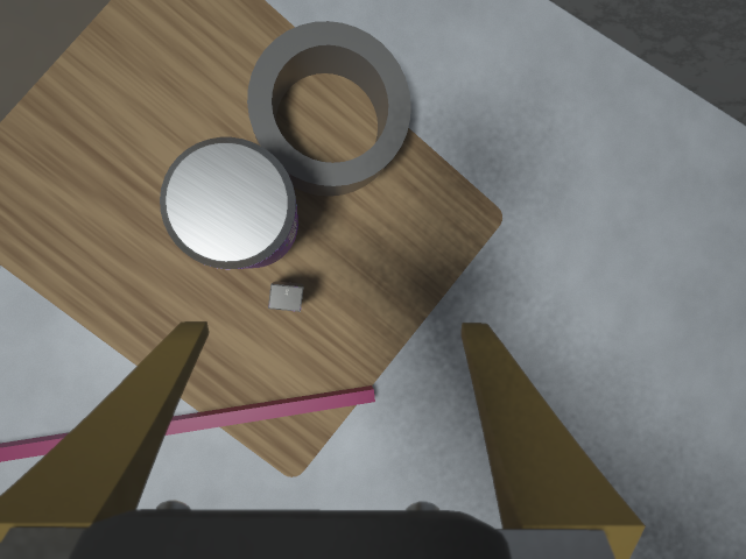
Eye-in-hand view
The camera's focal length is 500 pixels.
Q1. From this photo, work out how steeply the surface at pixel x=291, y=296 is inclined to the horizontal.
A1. 0°

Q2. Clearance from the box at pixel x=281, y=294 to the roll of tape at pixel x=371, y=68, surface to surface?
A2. 6.7 cm

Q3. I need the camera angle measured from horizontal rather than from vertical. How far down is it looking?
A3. 82°

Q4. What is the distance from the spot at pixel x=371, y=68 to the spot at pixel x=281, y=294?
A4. 16.1 cm

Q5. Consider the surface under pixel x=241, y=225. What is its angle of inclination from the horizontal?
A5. 0°

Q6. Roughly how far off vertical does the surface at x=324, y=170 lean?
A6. 90°

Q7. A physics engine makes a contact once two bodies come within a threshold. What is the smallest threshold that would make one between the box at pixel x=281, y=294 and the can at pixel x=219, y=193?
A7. 1.3 cm

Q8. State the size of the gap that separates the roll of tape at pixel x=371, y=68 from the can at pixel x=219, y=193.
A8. 0.6 cm

